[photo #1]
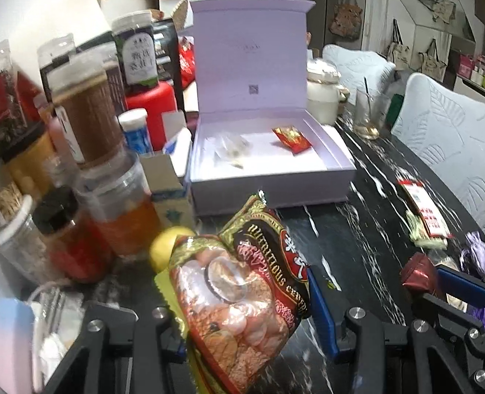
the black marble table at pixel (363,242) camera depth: 10 inches
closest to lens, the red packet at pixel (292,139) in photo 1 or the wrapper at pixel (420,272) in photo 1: The wrapper
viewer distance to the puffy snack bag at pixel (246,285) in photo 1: 3 inches
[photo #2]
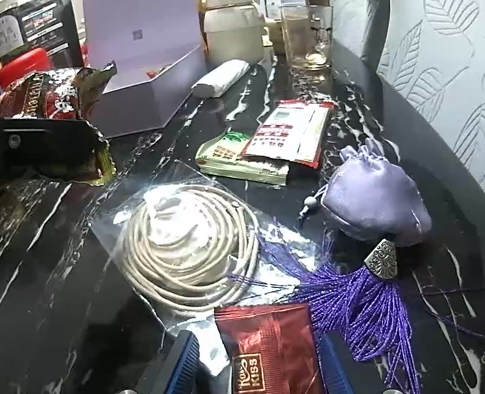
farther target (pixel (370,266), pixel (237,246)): Pixel (237,246)
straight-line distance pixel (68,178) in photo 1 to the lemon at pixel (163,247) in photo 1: 6 inches
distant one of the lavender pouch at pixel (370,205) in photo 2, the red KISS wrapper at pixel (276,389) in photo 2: The lavender pouch
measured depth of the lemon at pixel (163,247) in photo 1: 8 inches
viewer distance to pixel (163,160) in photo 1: 8 inches
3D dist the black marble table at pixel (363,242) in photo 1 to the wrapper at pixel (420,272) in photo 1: 6 inches
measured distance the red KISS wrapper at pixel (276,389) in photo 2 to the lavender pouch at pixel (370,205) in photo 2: 4 inches
